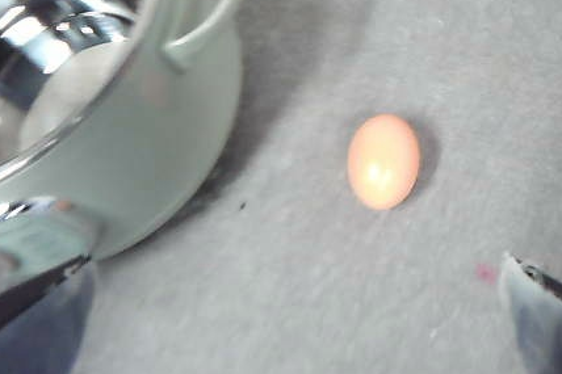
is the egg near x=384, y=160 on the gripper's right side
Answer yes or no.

yes

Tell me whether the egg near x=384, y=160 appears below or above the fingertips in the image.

above

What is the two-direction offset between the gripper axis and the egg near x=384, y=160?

4.2 cm to the right, then 5.3 cm down

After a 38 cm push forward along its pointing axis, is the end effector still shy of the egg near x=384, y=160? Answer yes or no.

no

